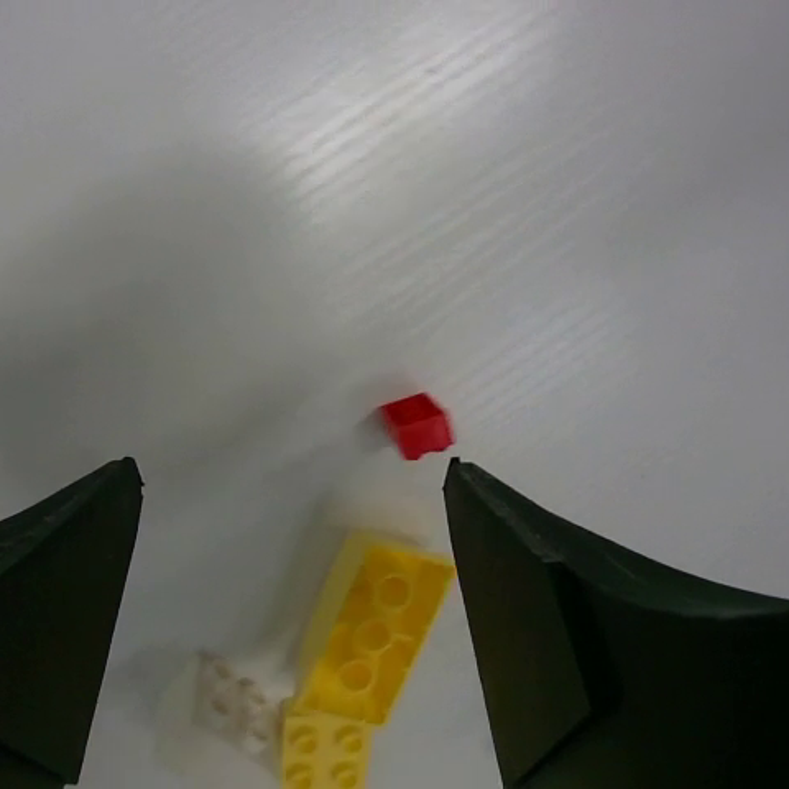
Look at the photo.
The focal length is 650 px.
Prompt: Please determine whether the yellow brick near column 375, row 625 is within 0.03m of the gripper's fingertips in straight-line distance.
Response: nope

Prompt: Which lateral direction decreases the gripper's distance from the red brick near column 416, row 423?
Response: right

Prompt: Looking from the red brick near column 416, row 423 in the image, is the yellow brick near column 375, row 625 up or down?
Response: down

